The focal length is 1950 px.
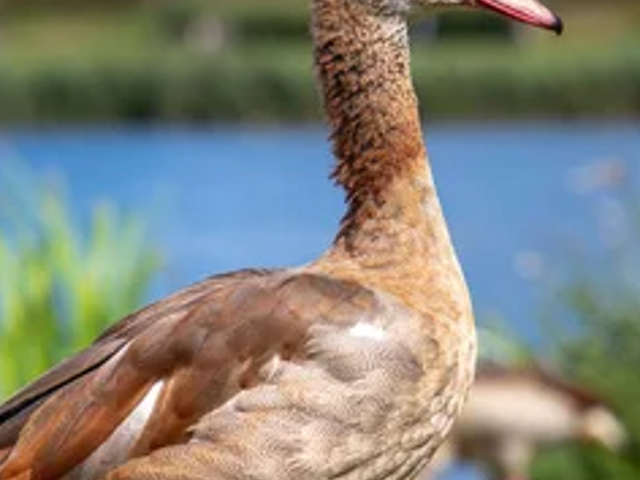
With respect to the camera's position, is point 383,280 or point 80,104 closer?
point 383,280

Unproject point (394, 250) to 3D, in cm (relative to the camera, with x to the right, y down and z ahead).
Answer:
(16, 2, 420)

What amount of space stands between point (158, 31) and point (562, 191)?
32693 mm

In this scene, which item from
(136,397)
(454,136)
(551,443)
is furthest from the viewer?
(454,136)

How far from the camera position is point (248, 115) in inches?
1554

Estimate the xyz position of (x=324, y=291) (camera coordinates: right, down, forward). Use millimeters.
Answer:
(8, 105, 3986)

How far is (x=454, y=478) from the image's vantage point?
43.7 feet

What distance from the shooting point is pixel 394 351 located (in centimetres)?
389

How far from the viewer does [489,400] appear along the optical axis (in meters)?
10.1

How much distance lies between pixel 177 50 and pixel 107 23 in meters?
14.3

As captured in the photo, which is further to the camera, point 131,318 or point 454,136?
point 454,136

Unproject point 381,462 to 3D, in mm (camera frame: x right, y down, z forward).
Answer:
(122, 444, 3876)

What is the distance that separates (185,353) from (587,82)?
34.4 m

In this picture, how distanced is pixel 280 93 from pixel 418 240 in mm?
34581

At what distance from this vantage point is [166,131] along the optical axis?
1584 inches

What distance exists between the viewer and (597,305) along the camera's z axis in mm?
11971

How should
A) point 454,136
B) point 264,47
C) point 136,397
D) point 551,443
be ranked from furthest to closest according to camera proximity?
1. point 264,47
2. point 454,136
3. point 551,443
4. point 136,397

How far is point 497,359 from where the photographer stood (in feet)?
37.0

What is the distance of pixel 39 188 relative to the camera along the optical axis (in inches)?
431

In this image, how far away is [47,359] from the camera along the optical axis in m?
9.59

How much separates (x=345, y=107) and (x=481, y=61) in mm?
35709

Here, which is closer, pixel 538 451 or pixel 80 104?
pixel 538 451

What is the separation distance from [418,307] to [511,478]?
21.2 ft
